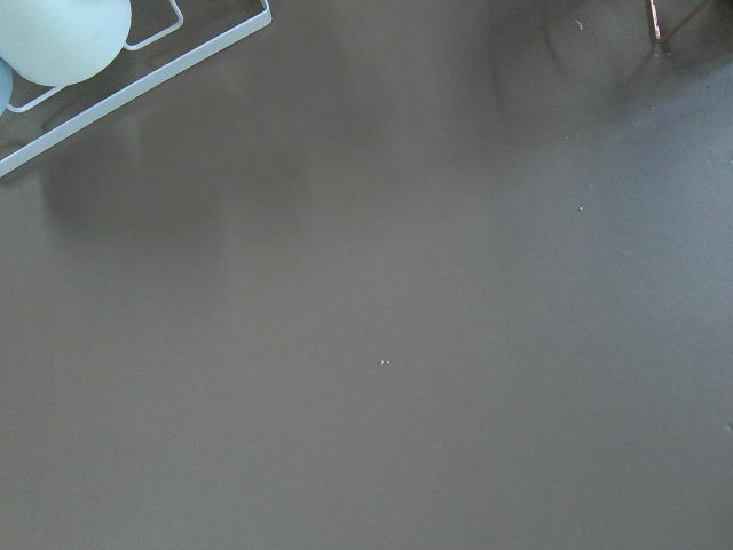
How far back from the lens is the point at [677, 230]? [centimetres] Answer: about 37.5 cm
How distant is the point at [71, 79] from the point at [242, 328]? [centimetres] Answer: about 17.5 cm
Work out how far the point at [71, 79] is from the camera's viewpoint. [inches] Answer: about 11.3 in
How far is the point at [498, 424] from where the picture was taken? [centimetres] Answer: about 35.7 cm
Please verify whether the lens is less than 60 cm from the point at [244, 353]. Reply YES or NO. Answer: YES
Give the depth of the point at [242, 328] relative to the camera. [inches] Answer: about 14.1 in
